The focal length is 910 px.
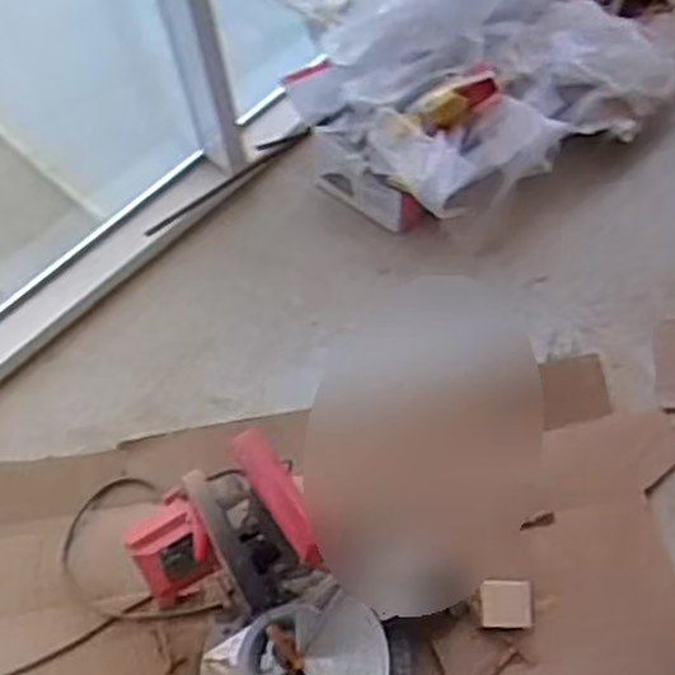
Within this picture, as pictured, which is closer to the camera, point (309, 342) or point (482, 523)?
point (482, 523)

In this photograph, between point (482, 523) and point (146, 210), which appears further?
point (146, 210)

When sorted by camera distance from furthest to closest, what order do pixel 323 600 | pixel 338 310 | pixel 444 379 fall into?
1. pixel 338 310
2. pixel 444 379
3. pixel 323 600

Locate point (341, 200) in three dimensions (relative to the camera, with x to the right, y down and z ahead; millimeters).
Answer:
(7, -238, 1565)

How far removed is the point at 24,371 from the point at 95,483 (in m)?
0.246

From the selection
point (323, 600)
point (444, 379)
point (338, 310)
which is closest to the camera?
point (323, 600)

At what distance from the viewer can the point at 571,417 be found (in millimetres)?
1402

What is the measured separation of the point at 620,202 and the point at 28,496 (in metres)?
1.064

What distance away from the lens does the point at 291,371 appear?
1.530 metres

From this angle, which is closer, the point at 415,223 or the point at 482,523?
the point at 482,523

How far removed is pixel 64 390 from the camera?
149.5 centimetres

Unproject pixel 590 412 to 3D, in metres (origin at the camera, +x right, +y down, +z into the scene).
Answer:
(0.390, 0.115, 1.405)

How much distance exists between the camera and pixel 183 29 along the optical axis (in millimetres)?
1447

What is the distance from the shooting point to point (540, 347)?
4.777 feet

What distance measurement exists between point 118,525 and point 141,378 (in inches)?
9.40

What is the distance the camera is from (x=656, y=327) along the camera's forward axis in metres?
1.430

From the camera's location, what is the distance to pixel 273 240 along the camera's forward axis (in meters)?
1.559

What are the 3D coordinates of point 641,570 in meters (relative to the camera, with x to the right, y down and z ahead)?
(0.435, 0.332, 1.314)

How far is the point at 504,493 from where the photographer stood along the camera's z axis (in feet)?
4.426

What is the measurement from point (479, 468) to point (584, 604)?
236 mm

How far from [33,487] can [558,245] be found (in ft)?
3.040

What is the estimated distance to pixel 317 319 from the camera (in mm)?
1554

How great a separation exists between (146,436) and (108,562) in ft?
0.655
